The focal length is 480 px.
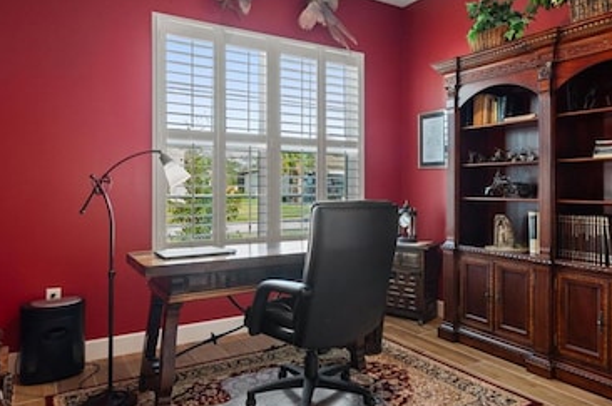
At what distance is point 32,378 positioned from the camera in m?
3.09

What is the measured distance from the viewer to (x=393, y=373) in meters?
3.07

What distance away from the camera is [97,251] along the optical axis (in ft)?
11.5

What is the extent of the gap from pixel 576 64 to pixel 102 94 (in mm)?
3159

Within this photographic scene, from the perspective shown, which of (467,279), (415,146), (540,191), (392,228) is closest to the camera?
(392,228)

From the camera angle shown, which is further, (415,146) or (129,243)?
(415,146)

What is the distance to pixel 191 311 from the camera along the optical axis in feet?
12.6

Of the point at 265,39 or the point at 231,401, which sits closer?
the point at 231,401

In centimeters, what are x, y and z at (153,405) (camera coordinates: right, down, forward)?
(-82, 110, 277)

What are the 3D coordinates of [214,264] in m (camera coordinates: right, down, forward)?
(-0.46, 0.31, 2.55)

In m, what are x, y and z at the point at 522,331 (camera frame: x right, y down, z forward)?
(1.46, 0.86, 3.15)

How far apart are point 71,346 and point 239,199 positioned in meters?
1.55

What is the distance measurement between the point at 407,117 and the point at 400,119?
78 mm

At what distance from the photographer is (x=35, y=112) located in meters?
3.29

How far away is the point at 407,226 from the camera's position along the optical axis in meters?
4.50

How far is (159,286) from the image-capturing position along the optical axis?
8.61ft

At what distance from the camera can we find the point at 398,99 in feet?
15.9

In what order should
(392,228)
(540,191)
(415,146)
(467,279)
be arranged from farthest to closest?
(415,146), (467,279), (540,191), (392,228)

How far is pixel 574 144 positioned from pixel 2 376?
3.40m

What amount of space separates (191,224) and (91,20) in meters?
1.60

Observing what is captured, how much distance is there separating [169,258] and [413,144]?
290 cm

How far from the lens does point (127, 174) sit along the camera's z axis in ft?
11.7

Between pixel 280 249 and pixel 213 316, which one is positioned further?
pixel 213 316
